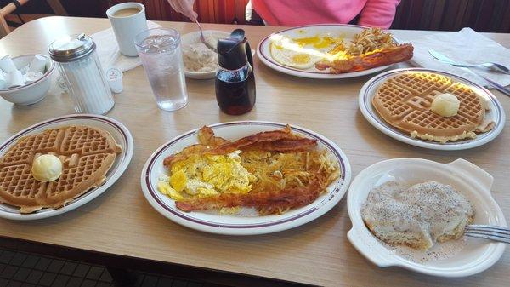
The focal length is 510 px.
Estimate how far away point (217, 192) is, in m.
0.692
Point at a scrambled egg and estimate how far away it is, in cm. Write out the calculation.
Position in the image: (206, 177)
Endpoints: (158, 182), (253, 175)
Size in pixels = √((253 - 158)² + (182 - 175)²) = 95 px
Actual size ≈ 13.3 cm
Distance from the camera = focal length · actual size / size in pixels = 510 · 13.3 / 95 = 71.4 cm
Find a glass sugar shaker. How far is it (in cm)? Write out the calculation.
Position in the image: (82, 73)
Endpoints: (65, 37), (101, 113)
Size in pixels = √((101 - 65)² + (113 - 37)²) = 84 px
Actual size ≈ 13.6 cm
Distance from the camera = focal length · actual size / size in pixels = 510 · 13.6 / 84 = 82.6 cm
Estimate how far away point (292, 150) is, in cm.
73.7
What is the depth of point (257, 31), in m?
1.104
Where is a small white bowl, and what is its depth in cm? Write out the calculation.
Position in the image: (423, 174)
Endpoints: (347, 196), (505, 225)
Size in pixels = √((505 - 347)² + (225 - 196)²) = 161 px
Actual size ≈ 19.9 cm
Distance from the camera = focal length · actual size / size in pixels = 510 · 19.9 / 161 = 63.0 cm
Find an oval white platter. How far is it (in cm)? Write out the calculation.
Position in the image: (236, 220)
Endpoints: (141, 184), (347, 186)
Size in pixels = √((347 - 141)² + (186 - 184)²) = 206 px
Actual size ≈ 26.4 cm
Distance from the camera = focal length · actual size / size in pixels = 510 · 26.4 / 206 = 65.4 cm
